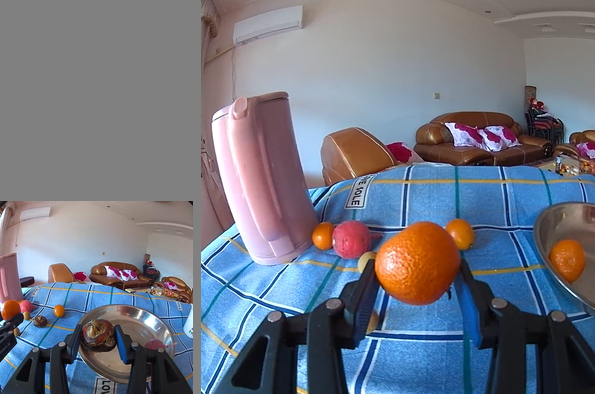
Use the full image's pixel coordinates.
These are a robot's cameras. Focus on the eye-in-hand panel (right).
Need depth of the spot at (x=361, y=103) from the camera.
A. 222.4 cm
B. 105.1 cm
A
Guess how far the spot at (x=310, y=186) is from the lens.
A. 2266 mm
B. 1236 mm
A
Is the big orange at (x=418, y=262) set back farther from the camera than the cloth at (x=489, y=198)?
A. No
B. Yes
A
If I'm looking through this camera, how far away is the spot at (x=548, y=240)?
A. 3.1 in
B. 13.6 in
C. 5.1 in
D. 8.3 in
D
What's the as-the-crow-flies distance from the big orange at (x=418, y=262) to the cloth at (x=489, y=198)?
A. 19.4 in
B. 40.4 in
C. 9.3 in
C
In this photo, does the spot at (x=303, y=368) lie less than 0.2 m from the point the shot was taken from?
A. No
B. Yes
B
